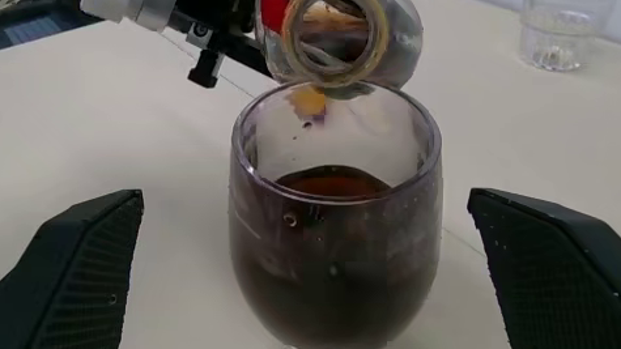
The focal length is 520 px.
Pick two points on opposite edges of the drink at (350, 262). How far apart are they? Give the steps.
Physical size ≈ 6.9 cm
Edge pixels: (234, 262), (434, 262)
Size in pixels = 434 − 234 = 200 px
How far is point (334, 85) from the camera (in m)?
0.173
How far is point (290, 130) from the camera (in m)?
0.184
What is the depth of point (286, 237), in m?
0.158
